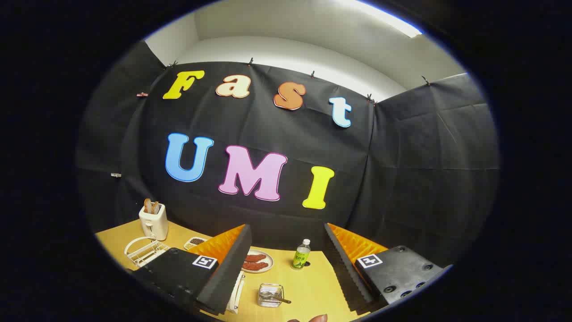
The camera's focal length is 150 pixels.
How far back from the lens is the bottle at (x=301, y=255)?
50.5 centimeters
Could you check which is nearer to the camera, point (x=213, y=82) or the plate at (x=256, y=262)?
the plate at (x=256, y=262)
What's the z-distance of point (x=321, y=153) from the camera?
87.9 centimeters
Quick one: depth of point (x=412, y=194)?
61.6 centimeters
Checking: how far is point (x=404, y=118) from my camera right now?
74.7 centimeters
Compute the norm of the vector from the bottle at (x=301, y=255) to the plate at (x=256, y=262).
21.5 centimeters
